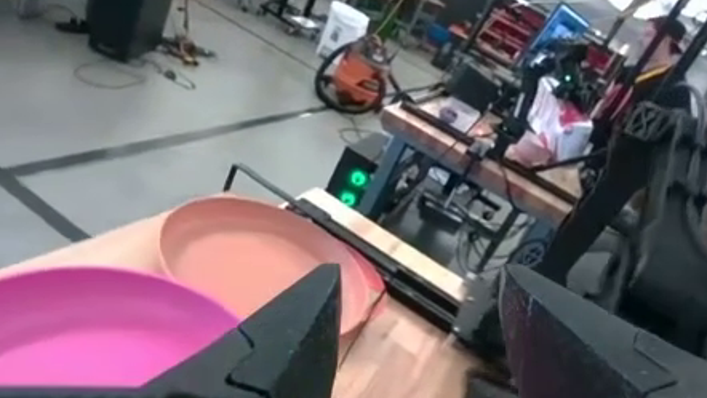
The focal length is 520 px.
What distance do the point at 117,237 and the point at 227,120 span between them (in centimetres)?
298.8

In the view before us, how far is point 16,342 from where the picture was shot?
29.8 cm

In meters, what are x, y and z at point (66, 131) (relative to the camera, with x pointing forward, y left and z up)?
(2.434, 1.315, 0.309)

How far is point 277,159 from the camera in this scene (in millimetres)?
3122

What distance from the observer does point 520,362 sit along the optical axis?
0.09m

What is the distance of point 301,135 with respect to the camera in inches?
141.99

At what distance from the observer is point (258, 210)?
20.91 inches

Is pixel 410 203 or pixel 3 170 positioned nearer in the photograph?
pixel 3 170

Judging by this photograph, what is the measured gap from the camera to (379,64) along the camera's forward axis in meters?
4.52

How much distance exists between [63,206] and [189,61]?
2197mm

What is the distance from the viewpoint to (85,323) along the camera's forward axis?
331mm

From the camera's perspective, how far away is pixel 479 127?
1.99 metres

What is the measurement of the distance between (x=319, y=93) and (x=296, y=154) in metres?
1.41

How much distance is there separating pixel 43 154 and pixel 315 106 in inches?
93.07

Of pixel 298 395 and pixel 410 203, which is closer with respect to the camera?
pixel 298 395

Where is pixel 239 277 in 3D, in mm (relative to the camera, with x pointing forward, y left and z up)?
(448, 97, -67)

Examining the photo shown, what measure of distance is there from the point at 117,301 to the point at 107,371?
47 mm

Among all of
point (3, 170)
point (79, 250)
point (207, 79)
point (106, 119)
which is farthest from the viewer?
point (207, 79)

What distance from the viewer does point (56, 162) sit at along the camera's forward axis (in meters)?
2.22

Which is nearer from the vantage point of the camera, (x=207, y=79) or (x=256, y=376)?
(x=256, y=376)

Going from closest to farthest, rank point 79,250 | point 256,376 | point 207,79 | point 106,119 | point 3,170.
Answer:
point 256,376 → point 79,250 → point 3,170 → point 106,119 → point 207,79

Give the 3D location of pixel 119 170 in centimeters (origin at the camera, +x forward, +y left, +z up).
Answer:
(235.2, 103.9, 12.9)
